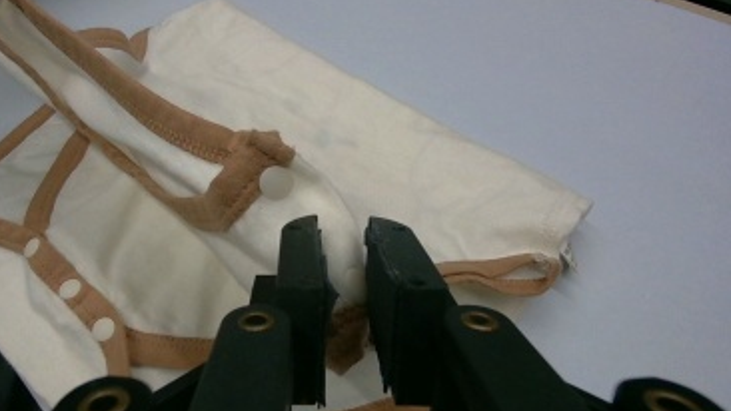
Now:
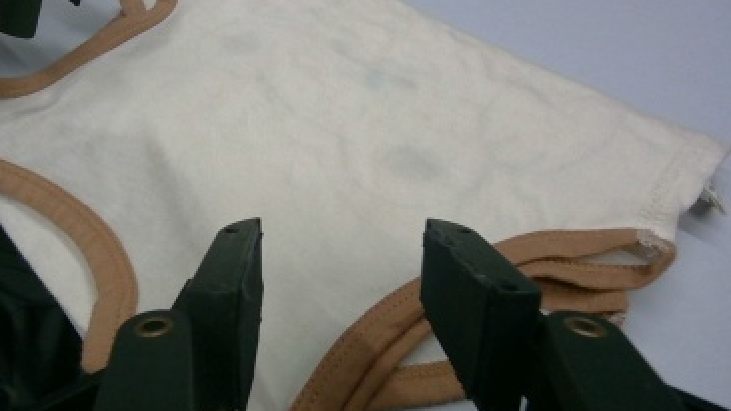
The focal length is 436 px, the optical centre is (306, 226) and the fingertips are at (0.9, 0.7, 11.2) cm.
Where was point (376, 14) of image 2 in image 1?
[323, 76]
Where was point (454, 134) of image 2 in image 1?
[389, 184]
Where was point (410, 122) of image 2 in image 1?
[353, 174]
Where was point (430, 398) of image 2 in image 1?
out of view
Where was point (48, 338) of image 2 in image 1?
[0, 391]
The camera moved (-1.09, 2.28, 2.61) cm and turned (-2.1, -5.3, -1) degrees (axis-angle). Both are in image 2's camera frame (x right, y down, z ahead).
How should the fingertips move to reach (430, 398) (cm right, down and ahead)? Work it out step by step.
Match in image 1: out of view, so can't triangulate
Depth: about 12.2 cm
Right of the camera = (x - centre x) * depth / focal length = (430 - 306) * 12.2 / 436 = 3.5 cm
Down from the camera = (y - centre y) * depth / focal length = (398 - 226) * 12.2 / 436 = 4.8 cm
Offset = (right, down, depth) - fingertips = (3.5, 4.8, 12.2) - (0.9, 0.7, 11.2) = (2.6, 4.1, 1.0) cm
Would closing now pinch that exact spot? no
